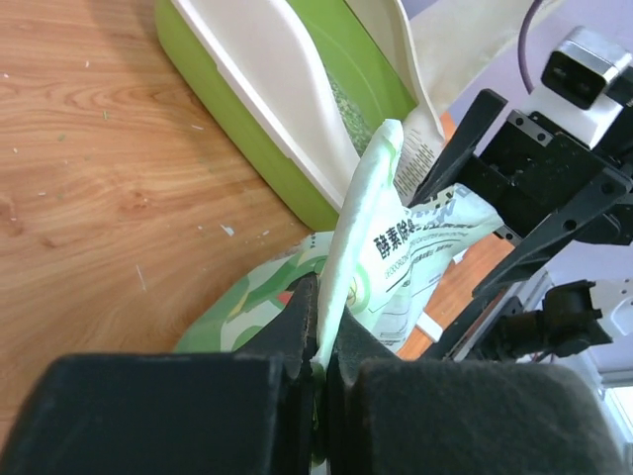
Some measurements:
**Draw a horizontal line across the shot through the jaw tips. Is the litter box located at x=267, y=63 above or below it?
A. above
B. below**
A

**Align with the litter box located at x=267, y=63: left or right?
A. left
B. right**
A

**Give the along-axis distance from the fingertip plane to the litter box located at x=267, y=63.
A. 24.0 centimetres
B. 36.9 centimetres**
A

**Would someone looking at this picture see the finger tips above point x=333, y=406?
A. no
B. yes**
B

